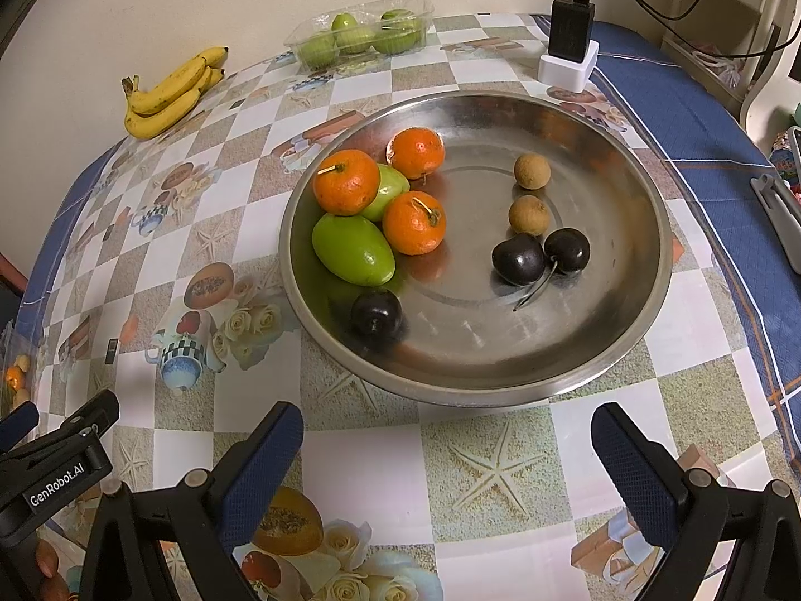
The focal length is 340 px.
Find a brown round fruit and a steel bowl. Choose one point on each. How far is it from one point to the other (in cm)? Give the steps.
Brown round fruit: at (528, 214), depth ≈ 18.9 cm
Steel bowl: at (463, 347), depth ≈ 18.1 cm
Difference in the image plane ≈ 8.4 cm
Depth difference = 18.9 - 18.1 = 0.8 cm
Straight-line distance = √(difference in the image plane² + depth difference²) = √(8.4² + 0.8²) = 8.4 cm
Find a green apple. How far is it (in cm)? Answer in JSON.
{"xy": [317, 53], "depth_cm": 31.7}
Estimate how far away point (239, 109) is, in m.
0.324
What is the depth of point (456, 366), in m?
0.175
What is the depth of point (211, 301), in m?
0.207
